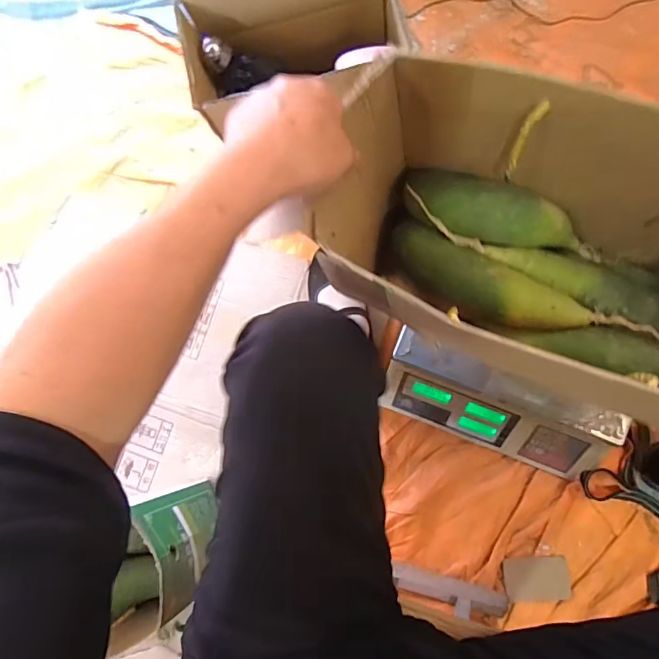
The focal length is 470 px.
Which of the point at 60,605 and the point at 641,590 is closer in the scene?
the point at 60,605

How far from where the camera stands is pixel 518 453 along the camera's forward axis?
2.247ft

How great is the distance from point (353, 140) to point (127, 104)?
0.732 meters

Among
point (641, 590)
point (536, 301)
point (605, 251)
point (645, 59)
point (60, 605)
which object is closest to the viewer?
point (60, 605)

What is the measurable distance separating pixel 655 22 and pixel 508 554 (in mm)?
910

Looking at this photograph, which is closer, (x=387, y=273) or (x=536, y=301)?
(x=536, y=301)

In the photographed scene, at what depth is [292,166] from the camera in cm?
28.8

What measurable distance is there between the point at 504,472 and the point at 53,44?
1.114 m

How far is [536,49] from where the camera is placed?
81.5 centimetres

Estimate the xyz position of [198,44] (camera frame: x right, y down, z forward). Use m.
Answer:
(-0.156, -0.347, 0.620)

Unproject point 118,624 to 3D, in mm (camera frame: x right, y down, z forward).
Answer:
(-265, 378, 599)

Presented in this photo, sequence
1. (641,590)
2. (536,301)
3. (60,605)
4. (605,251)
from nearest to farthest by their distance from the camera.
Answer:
(60,605)
(536,301)
(605,251)
(641,590)

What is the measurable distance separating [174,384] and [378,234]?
1.520ft

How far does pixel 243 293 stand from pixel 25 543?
0.646m

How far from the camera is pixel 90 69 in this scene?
3.119 ft

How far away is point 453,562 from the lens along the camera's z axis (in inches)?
27.23

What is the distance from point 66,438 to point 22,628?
72 millimetres

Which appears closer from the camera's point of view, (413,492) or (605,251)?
(605,251)

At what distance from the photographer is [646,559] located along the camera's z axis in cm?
65.0

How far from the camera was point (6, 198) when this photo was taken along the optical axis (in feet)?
3.029

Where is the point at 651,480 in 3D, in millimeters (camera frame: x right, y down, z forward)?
(495, 232, 666)

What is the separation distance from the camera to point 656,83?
76.7cm

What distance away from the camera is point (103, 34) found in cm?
95.2
